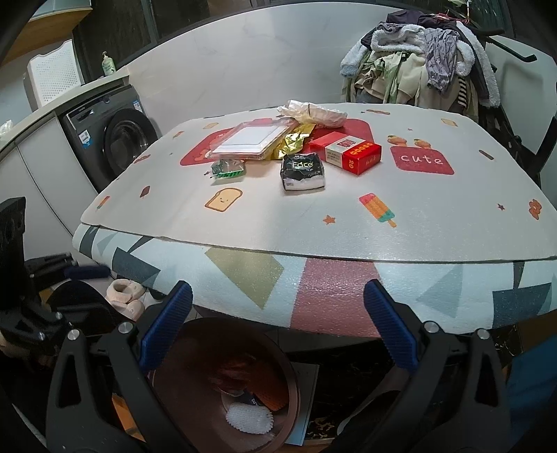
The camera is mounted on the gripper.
Operator: Find the black tissue pack. Give the pixel, then the depth in cm. (Use skip if it's out of view.)
Robot: (304, 171), 24.7 centimeters
Operator: Which one is closer up, point (216, 309) or the tabletop at (279, 216)? Reply in plain English. (Use skip if it's out of view.)
Robot: Between point (216, 309) and the tabletop at (279, 216), the one more in the foreground is point (216, 309).
Operator: Where in the image do you see a red box, and how far from the camera (in cm)? (Use skip if it's out of view.)
Robot: (348, 152), 25.0 centimeters
Operator: Say the depth of point (260, 386). Reply in plain English.
Robot: In camera coordinates, point (260, 386) has a depth of 34.2 centimeters.
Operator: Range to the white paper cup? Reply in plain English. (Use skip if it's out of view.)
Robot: skip
Operator: Is it point (230, 68) or point (270, 218) that's farther from the camera? Reply in plain English.
Robot: Of point (230, 68) and point (270, 218), the one farther from the camera is point (230, 68).
